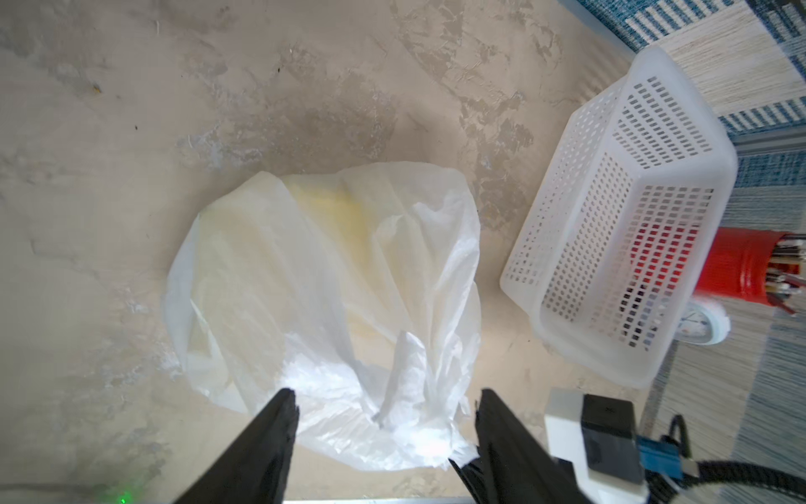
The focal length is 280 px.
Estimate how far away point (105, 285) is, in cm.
26.8
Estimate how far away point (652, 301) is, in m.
0.421
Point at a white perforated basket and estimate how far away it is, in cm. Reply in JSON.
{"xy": [603, 268], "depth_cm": 48.1}
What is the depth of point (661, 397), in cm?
61.7
